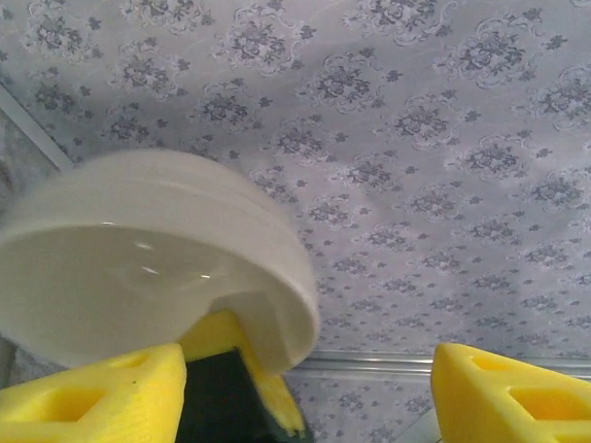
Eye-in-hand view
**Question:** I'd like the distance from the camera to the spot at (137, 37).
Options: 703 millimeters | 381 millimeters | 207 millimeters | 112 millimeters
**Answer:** 381 millimeters

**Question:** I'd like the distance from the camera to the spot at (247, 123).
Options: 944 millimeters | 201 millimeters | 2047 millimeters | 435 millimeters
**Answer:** 435 millimeters

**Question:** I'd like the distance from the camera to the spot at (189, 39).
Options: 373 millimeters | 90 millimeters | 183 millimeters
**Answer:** 373 millimeters

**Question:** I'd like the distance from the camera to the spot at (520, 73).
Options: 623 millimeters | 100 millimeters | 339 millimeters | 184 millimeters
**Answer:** 339 millimeters

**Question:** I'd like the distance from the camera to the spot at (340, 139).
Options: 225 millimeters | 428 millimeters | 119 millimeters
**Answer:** 428 millimeters

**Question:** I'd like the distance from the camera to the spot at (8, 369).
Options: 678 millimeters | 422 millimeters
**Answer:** 422 millimeters

